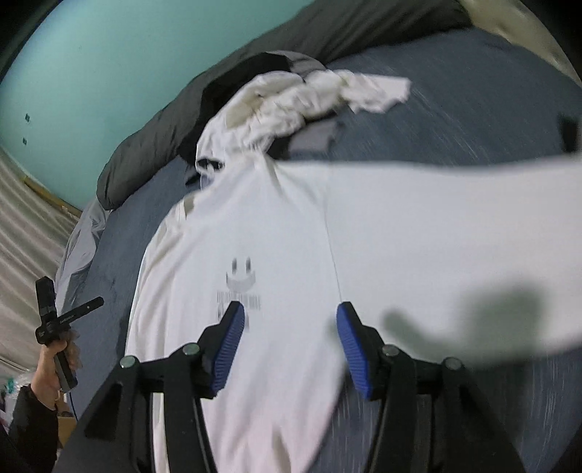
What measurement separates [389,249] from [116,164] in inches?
47.69

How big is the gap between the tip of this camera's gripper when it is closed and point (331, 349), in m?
0.057

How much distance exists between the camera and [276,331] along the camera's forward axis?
18.7 cm

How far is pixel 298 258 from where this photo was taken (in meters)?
0.206

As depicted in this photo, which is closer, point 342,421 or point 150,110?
point 342,421

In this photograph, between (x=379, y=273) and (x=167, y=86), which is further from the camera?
(x=167, y=86)

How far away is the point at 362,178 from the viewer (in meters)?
0.219

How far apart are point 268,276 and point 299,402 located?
12.0 centimetres

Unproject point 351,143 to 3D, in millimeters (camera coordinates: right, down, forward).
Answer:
(80, -142, 264)

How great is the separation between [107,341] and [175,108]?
0.780 metres

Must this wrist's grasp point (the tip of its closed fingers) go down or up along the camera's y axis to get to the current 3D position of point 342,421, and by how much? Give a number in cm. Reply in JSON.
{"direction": "down", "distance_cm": 9.2}

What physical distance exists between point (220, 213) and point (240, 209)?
0.054m

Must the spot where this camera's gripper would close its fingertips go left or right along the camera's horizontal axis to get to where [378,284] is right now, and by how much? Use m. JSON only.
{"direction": "right", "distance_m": 0.067}

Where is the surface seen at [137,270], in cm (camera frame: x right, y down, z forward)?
(-36.2, 4.6, 43.7)

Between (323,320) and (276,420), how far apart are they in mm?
97

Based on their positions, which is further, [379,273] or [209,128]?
[209,128]

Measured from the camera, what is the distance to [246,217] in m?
0.276

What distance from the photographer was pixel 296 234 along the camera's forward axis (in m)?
0.219

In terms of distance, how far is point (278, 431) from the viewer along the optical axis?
0.141 metres

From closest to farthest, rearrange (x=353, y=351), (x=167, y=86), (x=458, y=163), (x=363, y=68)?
1. (x=353, y=351)
2. (x=458, y=163)
3. (x=363, y=68)
4. (x=167, y=86)

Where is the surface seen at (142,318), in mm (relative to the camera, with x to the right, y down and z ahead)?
(-256, 116, 311)

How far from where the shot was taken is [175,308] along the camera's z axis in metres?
0.276

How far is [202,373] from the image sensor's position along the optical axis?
2.65 inches

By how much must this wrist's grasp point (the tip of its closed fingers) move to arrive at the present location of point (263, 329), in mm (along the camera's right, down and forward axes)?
(-25, 35, 65)

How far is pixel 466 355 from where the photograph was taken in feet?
0.349

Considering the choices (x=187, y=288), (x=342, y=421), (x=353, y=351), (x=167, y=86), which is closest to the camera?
(x=353, y=351)

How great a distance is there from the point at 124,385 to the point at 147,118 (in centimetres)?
126.9
